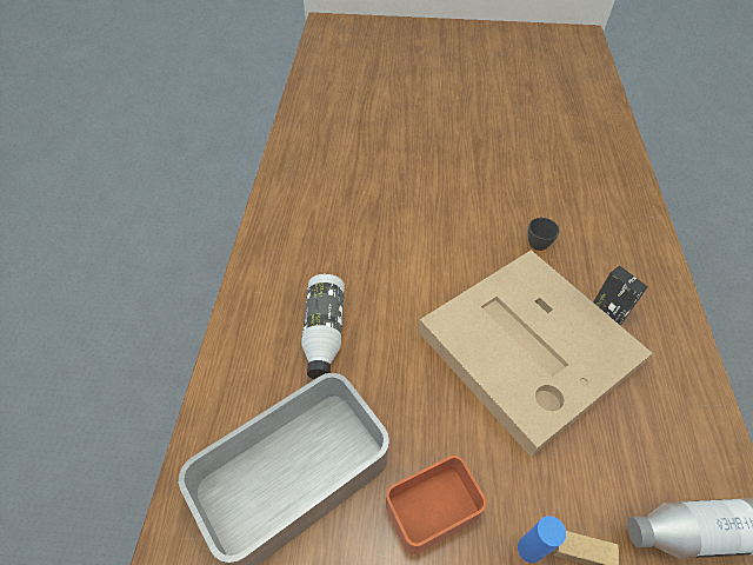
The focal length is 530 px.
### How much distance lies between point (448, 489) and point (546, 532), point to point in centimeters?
13.3 cm

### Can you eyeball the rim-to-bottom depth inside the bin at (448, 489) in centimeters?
3.9 cm

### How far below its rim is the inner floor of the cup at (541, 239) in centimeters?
2.9 cm

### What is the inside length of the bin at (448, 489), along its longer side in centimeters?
9.1 cm

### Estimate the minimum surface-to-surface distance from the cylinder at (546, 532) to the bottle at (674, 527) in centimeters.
9.5 cm

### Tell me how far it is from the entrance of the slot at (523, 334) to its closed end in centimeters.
1.0 cm

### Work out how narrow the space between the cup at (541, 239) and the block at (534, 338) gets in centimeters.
2.6 cm

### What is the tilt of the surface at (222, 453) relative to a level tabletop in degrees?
90 degrees

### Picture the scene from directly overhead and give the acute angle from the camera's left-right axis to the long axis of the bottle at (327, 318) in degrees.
89 degrees

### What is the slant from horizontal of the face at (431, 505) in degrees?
0 degrees

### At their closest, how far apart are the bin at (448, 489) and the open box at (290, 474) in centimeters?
2.7 cm

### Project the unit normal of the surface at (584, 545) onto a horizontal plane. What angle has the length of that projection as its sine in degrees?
0 degrees

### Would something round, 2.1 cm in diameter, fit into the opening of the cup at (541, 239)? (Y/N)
Y

